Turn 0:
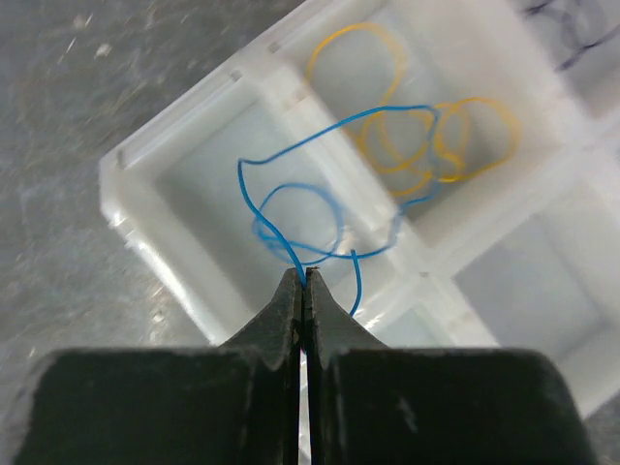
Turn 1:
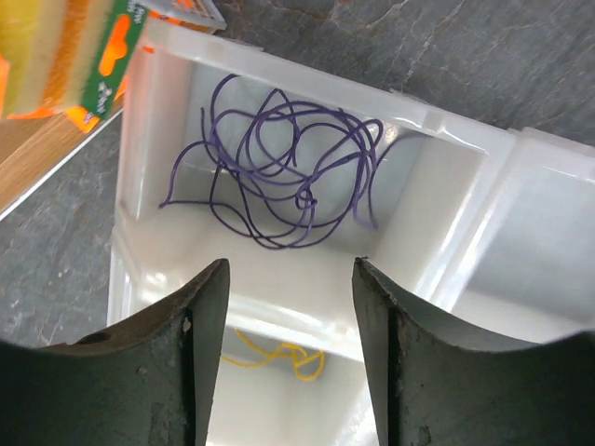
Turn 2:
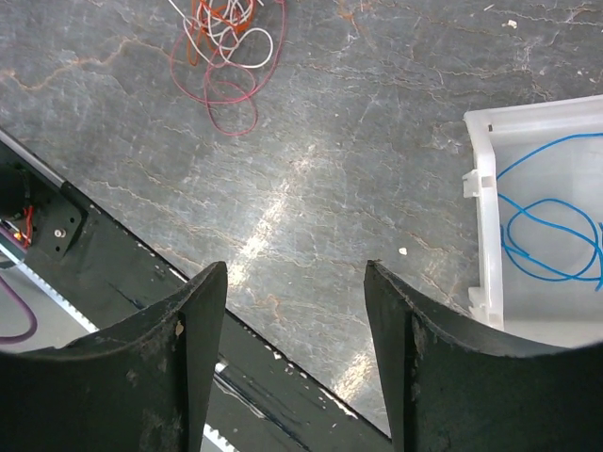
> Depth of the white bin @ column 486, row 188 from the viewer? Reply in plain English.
Close to 23.4 cm.
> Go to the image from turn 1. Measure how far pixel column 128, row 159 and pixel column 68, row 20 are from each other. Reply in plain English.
Somewhere around 7.5 cm.
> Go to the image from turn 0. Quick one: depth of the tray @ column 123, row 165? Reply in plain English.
Estimated at 23.7 cm.
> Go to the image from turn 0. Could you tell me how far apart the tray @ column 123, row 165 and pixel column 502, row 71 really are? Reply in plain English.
About 23.6 cm.
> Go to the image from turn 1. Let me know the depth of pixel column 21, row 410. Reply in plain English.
I'd say 4.1 cm.
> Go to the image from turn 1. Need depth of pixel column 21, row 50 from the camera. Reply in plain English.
Close to 12.6 cm.
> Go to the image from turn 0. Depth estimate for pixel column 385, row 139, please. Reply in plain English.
It's roughly 28.5 cm from the lens.
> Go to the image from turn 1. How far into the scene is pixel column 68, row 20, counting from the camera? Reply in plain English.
Depth: 13.6 cm.
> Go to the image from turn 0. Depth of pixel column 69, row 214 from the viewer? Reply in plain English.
About 28.2 cm.
